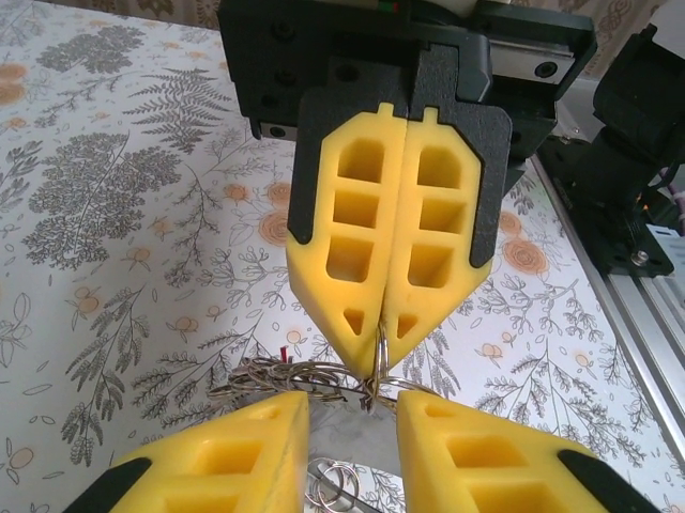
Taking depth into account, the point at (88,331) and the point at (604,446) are 0.321 metres apart.
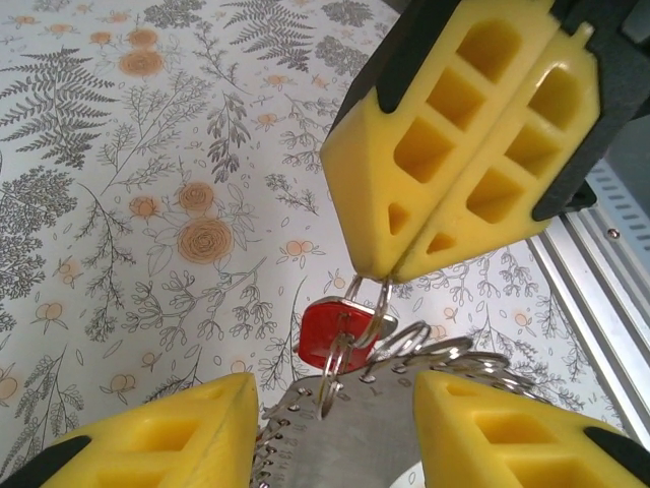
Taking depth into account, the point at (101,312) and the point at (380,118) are 0.245 metres apart.
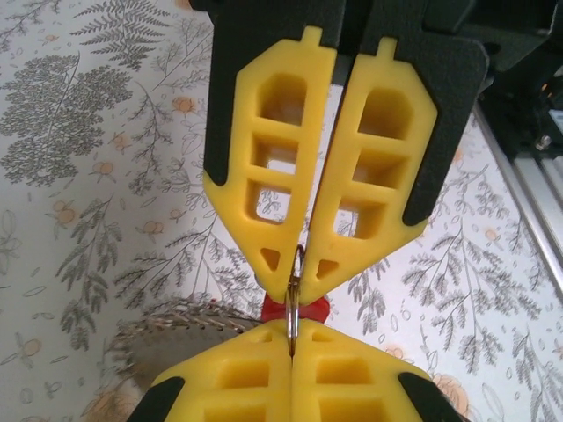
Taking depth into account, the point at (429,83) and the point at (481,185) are 0.282 metres apart.
